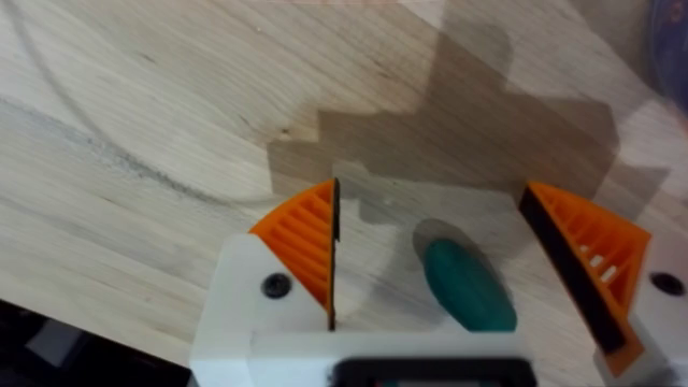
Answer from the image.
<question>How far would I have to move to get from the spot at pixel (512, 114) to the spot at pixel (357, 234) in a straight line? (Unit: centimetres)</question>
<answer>Around 9.6 cm.</answer>
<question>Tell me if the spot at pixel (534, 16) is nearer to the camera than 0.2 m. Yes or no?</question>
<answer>Yes.</answer>
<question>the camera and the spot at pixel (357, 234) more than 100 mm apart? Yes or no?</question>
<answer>Yes.</answer>
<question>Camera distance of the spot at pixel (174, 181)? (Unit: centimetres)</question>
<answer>Around 20.5 cm.</answer>
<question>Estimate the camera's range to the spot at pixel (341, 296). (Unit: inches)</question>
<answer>Around 9.5 in.</answer>
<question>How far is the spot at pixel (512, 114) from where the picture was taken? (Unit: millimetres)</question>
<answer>Around 160 mm.</answer>
